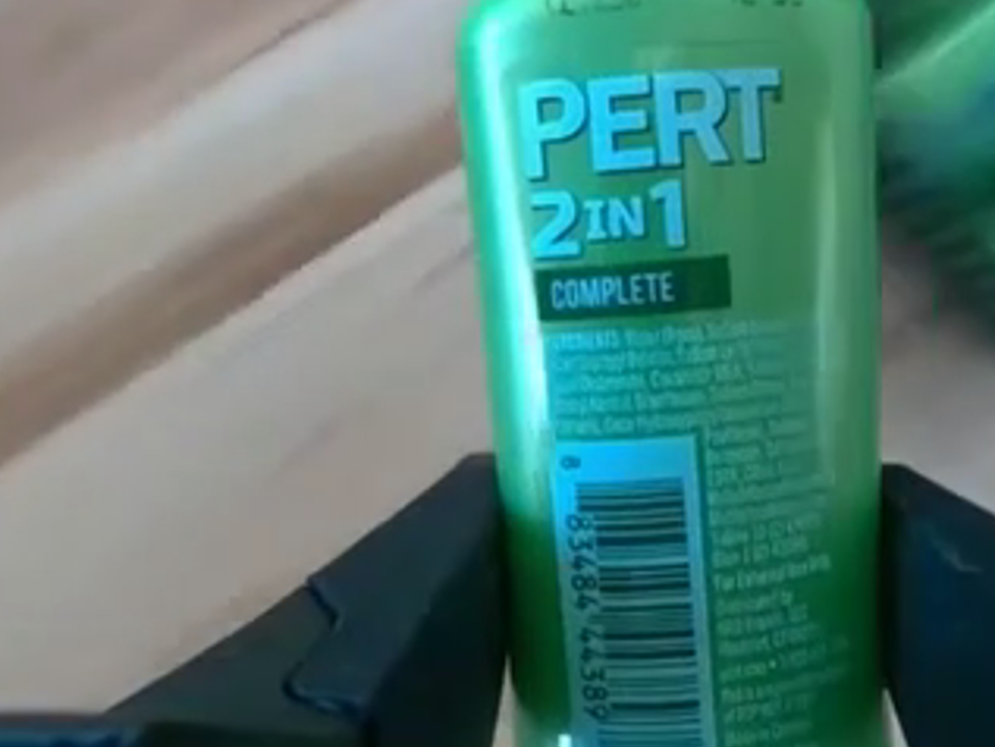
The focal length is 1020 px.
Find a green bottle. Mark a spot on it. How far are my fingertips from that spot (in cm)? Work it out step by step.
Where the fingertips would meet: at (681, 518), depth ~ 11.0 cm
Green bottle: at (666, 51), depth ~ 8.3 cm
Forward = object depth - fingertip depth = 8.3 - 11.0 = -2.7 cm
Right of the fingertips ~ -0.4 cm
Down from the fingertips ~ -4.3 cm
Total distance = sqrt(forward**2 + right**2 + down**2) = sqrt((-2.7)**2 + (-0.4)**2 + (-4.3)**2) = 5.1 cm
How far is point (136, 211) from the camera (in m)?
0.209
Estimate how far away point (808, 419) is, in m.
0.088
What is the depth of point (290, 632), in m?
0.068
